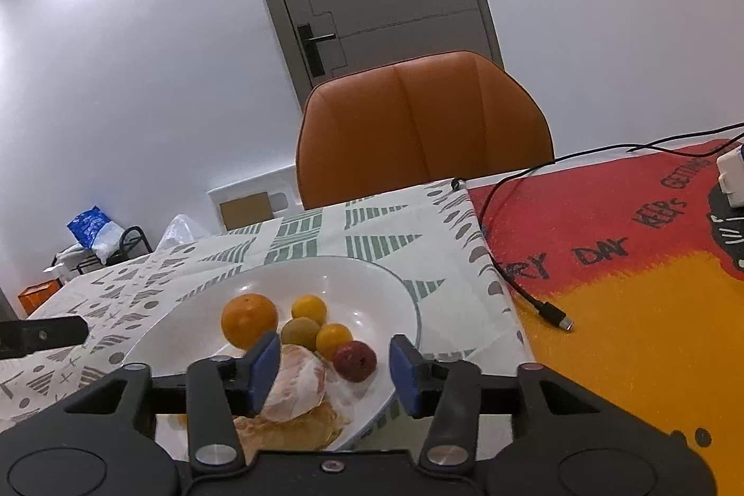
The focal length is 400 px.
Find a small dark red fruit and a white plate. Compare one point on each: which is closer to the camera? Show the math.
Small dark red fruit: at (355, 361), depth ≈ 21.3 cm
White plate: at (364, 295), depth ≈ 26.3 cm
Comparison: 21.3 < 26.3
Closer to the camera: small dark red fruit
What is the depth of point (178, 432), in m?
0.208
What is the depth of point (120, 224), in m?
1.928
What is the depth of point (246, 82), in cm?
158.1
